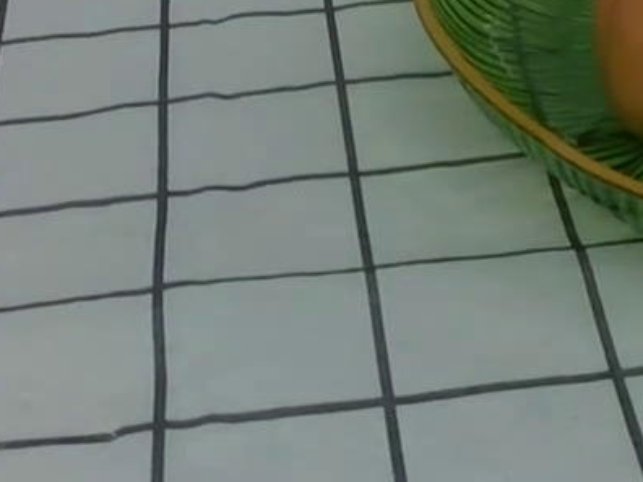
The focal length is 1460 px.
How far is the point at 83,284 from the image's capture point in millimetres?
339

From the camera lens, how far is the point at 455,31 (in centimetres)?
35.5

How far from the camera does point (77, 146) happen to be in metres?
0.381

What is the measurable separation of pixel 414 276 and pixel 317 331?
0.027 meters

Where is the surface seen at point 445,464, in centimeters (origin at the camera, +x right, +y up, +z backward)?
(2.5, -4.4, -28.7)

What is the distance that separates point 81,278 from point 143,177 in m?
0.038

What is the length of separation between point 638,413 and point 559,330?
1.14 inches

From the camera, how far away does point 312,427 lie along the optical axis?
0.299 m

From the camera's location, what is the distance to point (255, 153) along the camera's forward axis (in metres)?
0.371

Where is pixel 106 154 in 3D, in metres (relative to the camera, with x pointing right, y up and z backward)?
(-0.055, 0.022, -0.377)

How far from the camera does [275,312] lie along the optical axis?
326 millimetres

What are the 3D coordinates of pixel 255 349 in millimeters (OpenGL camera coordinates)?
(-14, -24, -317)

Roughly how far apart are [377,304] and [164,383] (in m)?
0.050

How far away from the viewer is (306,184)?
360mm

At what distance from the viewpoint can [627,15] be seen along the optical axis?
319 mm

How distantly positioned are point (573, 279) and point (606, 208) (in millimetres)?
20

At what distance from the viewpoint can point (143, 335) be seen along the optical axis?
324mm

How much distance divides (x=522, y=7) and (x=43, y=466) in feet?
0.600
